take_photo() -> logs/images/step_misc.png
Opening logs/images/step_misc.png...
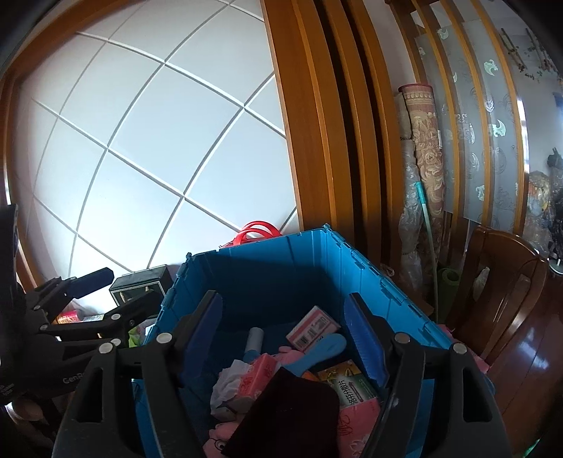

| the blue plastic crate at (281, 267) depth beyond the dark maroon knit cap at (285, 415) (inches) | 13.9 |
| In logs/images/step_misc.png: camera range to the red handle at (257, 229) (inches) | 29.4 |
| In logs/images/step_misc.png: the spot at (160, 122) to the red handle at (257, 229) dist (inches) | 22.8 |
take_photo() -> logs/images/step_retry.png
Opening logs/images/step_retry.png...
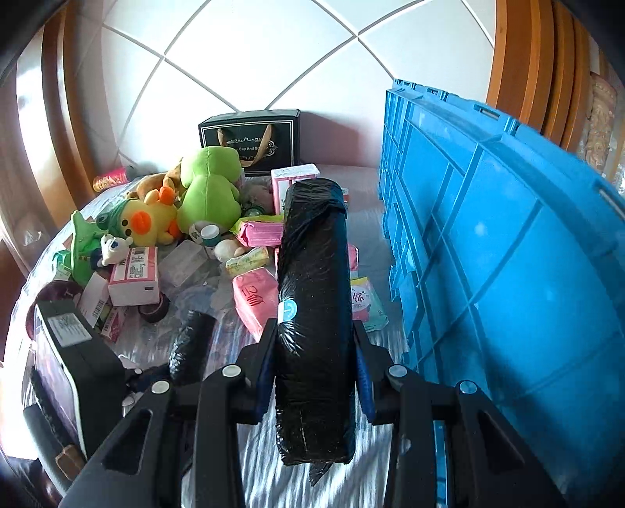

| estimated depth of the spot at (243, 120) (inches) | 20.9 |
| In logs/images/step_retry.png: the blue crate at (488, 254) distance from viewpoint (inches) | 3.9 |
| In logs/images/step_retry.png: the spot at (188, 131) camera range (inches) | 25.4 |
